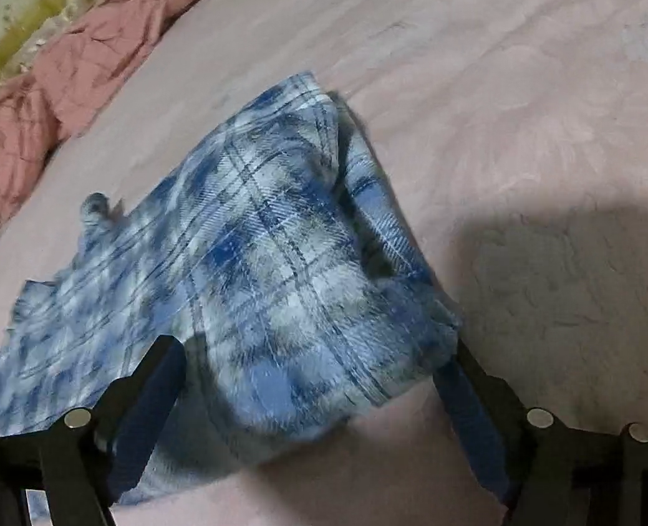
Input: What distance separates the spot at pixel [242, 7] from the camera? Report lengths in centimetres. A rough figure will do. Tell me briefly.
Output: The depth of the spot at pixel [242, 7] is 51 centimetres.
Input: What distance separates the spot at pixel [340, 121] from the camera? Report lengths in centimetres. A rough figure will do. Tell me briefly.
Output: The depth of the spot at pixel [340, 121] is 17 centimetres.
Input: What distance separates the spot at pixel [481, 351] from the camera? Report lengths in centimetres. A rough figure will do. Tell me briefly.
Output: The depth of the spot at pixel [481, 351] is 10 centimetres.
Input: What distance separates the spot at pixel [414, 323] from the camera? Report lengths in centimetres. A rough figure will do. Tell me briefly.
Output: The depth of the spot at pixel [414, 323] is 9 centimetres.
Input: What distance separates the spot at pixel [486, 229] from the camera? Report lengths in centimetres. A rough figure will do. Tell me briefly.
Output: The depth of the spot at pixel [486, 229] is 12 centimetres.
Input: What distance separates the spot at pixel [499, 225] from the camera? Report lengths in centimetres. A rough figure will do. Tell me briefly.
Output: The depth of the spot at pixel [499, 225] is 11 centimetres.
